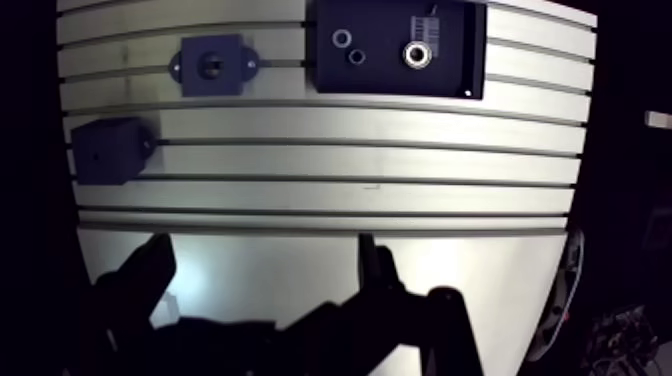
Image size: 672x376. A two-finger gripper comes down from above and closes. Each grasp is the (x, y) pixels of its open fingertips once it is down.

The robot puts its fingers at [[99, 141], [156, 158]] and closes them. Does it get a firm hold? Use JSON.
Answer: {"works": false, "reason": "finger_hits_object"}

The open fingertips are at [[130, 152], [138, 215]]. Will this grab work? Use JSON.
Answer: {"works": false, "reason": "finger_hits_object"}

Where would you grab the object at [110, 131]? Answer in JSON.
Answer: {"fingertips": [[117, 116], [133, 181]]}

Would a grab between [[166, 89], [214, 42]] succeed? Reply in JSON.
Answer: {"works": false, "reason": "finger_hits_object"}

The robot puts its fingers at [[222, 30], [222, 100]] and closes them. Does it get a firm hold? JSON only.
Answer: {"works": true}

